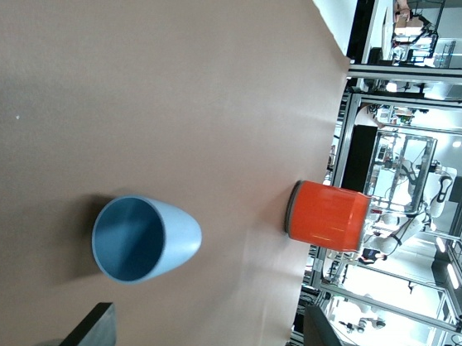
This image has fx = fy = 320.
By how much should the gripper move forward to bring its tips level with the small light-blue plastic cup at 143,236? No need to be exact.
17 centimeters.
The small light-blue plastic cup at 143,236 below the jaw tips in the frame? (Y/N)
N.
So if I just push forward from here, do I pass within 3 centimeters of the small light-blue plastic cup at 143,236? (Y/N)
N.
